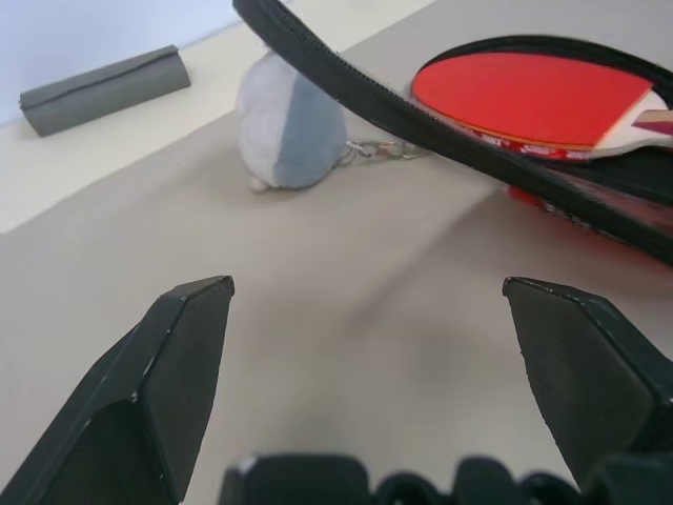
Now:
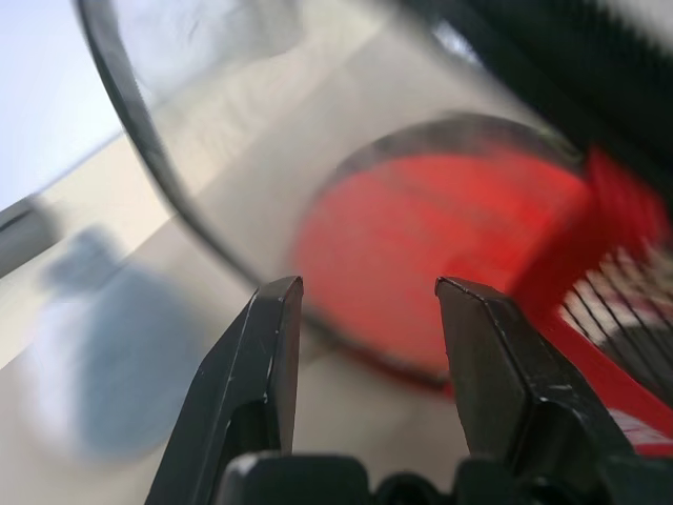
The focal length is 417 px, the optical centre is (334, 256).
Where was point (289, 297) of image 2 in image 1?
on the gripper
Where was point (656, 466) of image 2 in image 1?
on the gripper
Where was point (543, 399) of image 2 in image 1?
on the gripper
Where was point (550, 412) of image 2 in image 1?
on the gripper
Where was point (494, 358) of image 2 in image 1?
on the gripper
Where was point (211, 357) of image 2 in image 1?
on the gripper
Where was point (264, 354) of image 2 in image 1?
on the gripper
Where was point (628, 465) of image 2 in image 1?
on the gripper
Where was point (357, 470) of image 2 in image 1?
on the gripper
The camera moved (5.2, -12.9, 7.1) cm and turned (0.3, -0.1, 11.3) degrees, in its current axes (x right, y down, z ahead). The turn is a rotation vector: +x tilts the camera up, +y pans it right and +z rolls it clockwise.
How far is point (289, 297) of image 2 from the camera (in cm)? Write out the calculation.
Match in image 1: it moves with the camera, so can't triangulate
Depth ~ 8.4 cm
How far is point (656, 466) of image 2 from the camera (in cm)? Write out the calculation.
Match in image 1: it moves with the camera, so can't triangulate
Depth ~ 5.5 cm
